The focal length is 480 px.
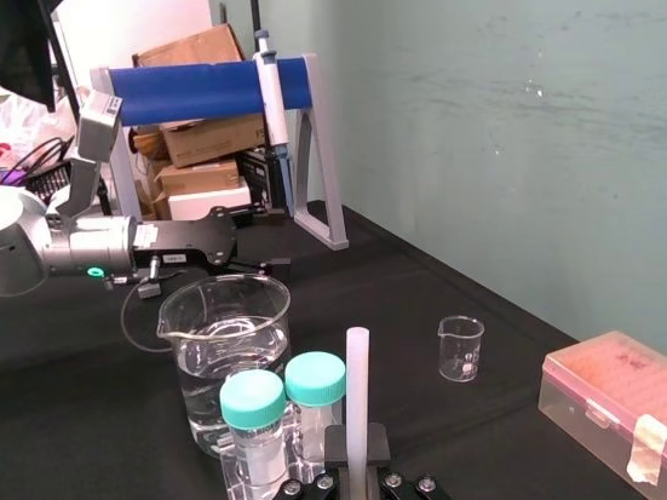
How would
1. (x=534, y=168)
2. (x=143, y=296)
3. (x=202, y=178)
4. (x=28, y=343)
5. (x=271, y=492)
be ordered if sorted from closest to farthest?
(x=271, y=492) → (x=28, y=343) → (x=143, y=296) → (x=534, y=168) → (x=202, y=178)

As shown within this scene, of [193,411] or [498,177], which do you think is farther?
[498,177]

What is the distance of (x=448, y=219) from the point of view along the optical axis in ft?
3.567

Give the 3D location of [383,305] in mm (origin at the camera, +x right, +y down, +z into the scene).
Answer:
(60, 67, 574)

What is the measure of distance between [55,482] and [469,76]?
0.911 metres

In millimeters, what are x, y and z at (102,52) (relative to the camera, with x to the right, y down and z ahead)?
(-1126, -961, 2323)

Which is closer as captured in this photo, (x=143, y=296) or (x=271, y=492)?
(x=271, y=492)

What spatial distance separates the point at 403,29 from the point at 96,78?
75.2 centimetres

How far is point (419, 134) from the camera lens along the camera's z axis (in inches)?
44.09

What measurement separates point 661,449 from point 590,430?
5.5 cm

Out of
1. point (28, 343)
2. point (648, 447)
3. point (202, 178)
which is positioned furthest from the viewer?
point (202, 178)

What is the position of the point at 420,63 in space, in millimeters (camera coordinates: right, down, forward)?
(191, -409, 1062)

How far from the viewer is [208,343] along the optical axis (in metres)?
0.312

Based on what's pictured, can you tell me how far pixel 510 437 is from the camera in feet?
1.230

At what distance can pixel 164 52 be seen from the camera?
1710 mm

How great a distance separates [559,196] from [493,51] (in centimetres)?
29.1

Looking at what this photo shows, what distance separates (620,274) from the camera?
0.732m

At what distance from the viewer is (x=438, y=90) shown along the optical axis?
3.363 feet

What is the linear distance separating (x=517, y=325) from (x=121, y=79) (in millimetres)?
541

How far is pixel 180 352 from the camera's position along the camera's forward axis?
32.8 cm

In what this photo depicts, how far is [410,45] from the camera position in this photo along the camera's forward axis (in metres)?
1.079

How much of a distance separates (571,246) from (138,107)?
2.283ft

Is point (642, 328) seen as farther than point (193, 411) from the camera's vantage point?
Yes
